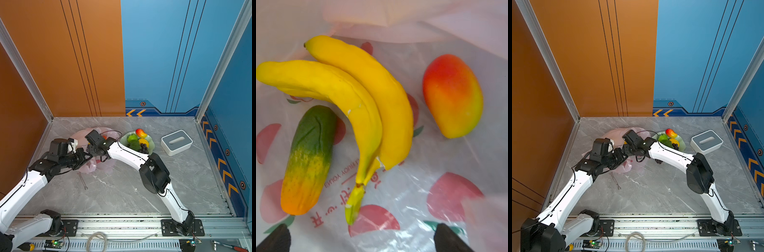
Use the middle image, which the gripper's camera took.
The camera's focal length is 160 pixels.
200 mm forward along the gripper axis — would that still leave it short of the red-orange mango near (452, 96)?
nope
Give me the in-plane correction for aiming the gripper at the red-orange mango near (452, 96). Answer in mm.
88 to the right and 50 up
